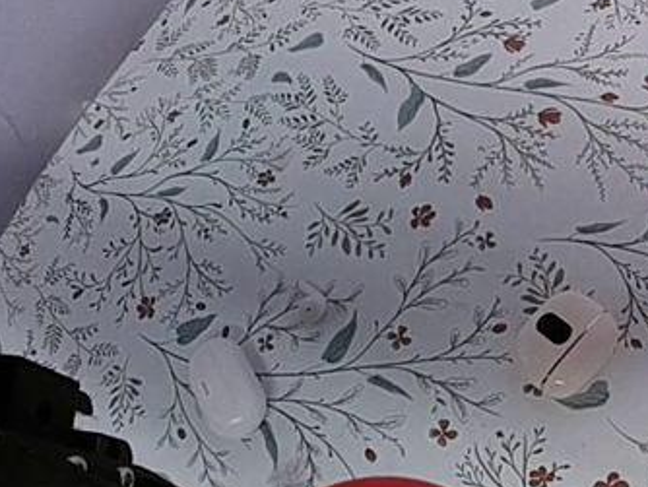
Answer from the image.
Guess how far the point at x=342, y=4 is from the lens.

roughly 21.3 in

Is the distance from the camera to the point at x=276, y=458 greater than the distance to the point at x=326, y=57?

no

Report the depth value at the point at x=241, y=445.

roughly 15.0 in

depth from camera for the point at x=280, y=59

roughly 21.2 in

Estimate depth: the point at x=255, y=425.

roughly 14.7 in

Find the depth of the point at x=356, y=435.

roughly 14.0 in

